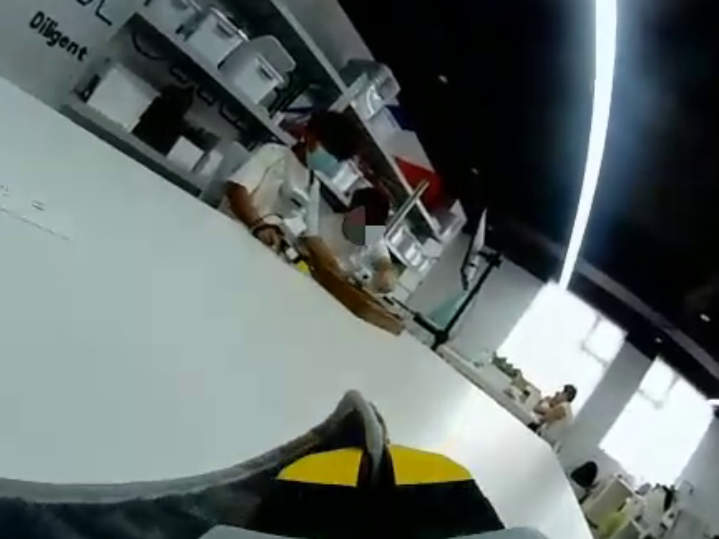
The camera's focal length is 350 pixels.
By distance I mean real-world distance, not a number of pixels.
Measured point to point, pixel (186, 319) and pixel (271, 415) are 10.8 centimeters apart.
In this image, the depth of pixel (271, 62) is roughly 179.9 centimeters.
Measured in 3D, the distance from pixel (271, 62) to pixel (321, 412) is 210.6 centimeters.
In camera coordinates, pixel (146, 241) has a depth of 34.7 centimeters.
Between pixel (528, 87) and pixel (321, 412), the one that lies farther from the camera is pixel (528, 87).
